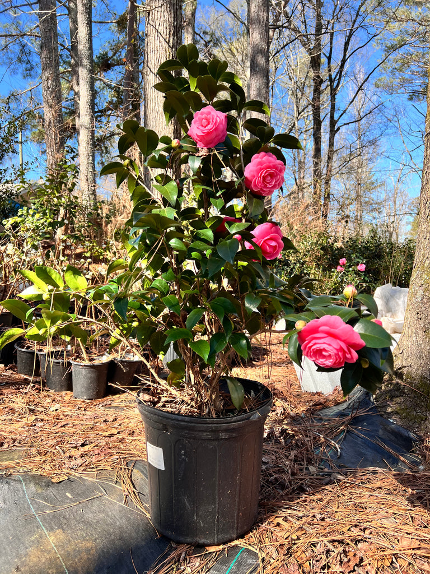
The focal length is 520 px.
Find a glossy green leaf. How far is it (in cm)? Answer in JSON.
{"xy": [373, 334], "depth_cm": 82.1}
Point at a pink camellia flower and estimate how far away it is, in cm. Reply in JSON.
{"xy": [330, 342], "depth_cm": 78.2}
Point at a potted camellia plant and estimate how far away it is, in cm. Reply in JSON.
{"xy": [214, 295], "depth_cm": 113.6}
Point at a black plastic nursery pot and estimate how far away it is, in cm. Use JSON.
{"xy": [205, 471], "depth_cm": 111.2}
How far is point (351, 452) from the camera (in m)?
1.511
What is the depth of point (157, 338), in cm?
115.0
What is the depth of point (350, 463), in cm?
147.2
